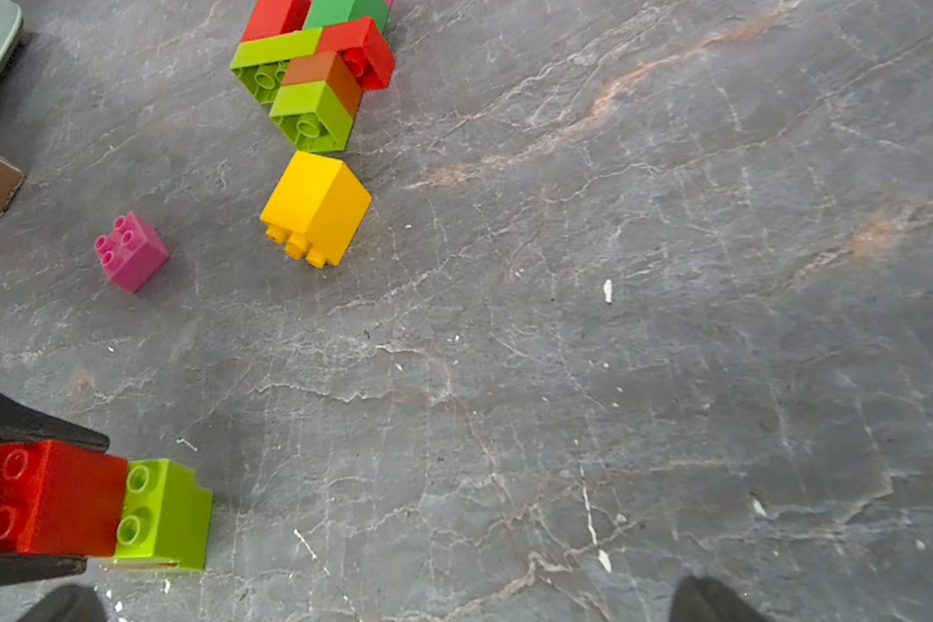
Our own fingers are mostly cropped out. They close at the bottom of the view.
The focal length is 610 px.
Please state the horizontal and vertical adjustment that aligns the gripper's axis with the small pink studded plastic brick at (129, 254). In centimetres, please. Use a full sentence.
To line the gripper up with the small pink studded plastic brick at (129, 254) in its own frame, it should move 15.2 centimeters to the left and 6.4 centimeters down.

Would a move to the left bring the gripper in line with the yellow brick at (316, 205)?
Yes.

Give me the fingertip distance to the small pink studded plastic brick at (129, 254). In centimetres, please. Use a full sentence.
Measured from the fingertips, the small pink studded plastic brick at (129, 254) is 30.3 centimeters away.

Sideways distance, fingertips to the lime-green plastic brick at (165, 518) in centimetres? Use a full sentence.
For the fingers to line up with the lime-green plastic brick at (165, 518), the hand should shift 8.6 centimeters to the left.

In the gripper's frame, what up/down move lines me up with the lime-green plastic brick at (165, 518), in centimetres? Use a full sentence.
The up/down move of the end effector in its own frame that lines it up with the lime-green plastic brick at (165, 518) is 9.7 centimeters down.

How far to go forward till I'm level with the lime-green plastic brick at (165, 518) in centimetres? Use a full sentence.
Counting only the direction the gripper points, the lime-green plastic brick at (165, 518) is ahead of the jaw tips by 10.4 centimeters.

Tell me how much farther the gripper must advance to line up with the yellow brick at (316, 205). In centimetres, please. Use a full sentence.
Ignoring sideways offset, the yellow brick at (316, 205) is ahead of the fingertips along the gripper's pointing direction by 20.1 centimeters.

